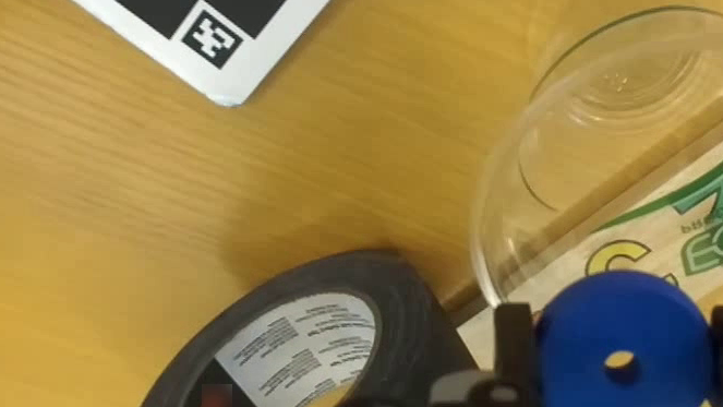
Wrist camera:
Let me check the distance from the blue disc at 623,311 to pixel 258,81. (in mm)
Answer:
169
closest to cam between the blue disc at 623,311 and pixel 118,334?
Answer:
blue disc at 623,311
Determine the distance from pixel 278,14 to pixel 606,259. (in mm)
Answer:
148
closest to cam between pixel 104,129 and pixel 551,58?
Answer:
pixel 551,58
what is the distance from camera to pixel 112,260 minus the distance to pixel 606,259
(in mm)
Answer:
49
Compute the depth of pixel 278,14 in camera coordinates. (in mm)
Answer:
267
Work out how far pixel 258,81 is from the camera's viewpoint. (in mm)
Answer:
283
